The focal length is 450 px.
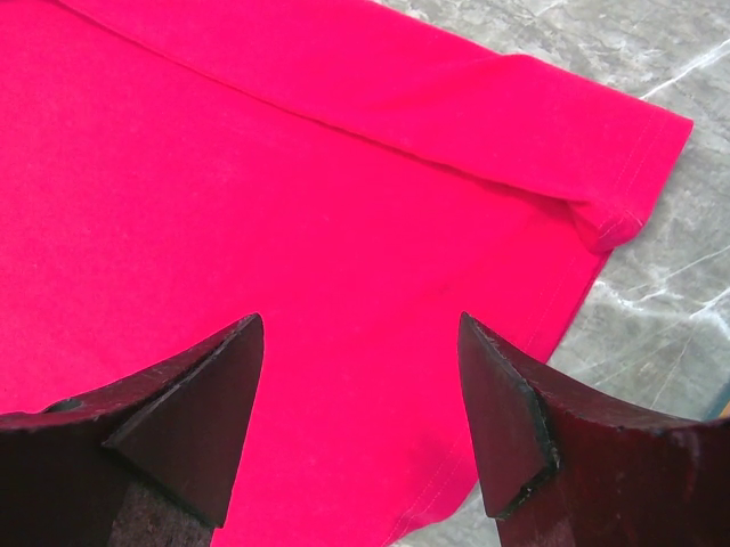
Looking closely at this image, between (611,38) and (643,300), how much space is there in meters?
0.154

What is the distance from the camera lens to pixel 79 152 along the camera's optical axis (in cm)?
29.7

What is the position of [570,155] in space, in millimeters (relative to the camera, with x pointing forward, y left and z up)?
(243, -107, 63)

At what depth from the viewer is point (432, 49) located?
10.32 inches

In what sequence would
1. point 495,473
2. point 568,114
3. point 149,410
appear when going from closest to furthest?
point 149,410
point 495,473
point 568,114

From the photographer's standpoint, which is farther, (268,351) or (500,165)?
(268,351)

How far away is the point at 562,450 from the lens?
0.066 meters

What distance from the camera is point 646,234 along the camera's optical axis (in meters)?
0.253

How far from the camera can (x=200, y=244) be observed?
28.2 cm

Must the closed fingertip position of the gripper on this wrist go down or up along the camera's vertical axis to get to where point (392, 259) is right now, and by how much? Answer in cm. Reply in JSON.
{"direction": "up", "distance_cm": 2.6}

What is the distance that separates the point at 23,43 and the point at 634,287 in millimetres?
426

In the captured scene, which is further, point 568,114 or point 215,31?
point 215,31

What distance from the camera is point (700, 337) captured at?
24.7 cm

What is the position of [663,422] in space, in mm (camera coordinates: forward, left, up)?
(64, -42, -22)

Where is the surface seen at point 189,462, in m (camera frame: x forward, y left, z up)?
(0.092, 0.038, -0.039)

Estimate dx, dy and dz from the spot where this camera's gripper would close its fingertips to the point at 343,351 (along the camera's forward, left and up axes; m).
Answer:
(0.116, 0.013, -0.029)

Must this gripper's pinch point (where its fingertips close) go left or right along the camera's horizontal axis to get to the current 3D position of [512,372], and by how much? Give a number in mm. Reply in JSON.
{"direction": "right", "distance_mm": 35}

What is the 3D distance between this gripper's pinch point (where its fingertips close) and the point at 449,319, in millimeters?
121

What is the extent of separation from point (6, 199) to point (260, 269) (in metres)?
0.189

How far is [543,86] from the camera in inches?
9.74

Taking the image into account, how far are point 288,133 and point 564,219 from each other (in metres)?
0.172

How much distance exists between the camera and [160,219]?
11.29 inches

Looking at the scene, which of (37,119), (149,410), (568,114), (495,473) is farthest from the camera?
(37,119)

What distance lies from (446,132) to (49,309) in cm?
28.0

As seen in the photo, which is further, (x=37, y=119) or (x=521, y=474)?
(x=37, y=119)

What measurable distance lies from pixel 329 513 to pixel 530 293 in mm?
172

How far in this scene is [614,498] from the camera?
0.184 feet
